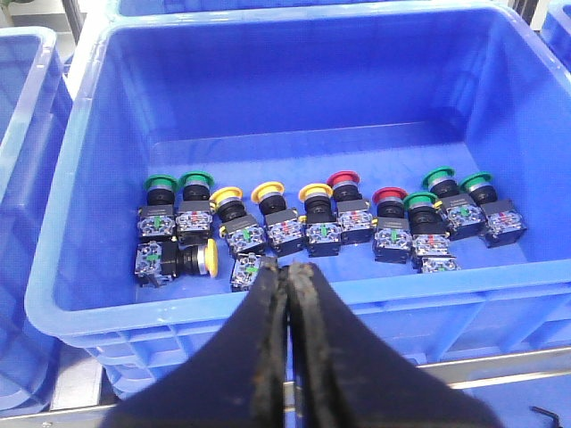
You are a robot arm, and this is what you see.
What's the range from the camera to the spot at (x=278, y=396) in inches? approx. 2.9 in
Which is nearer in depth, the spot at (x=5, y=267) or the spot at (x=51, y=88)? the spot at (x=5, y=267)
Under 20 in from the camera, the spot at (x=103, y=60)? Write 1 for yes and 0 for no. 1
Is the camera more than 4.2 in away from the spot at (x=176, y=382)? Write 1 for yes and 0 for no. 0
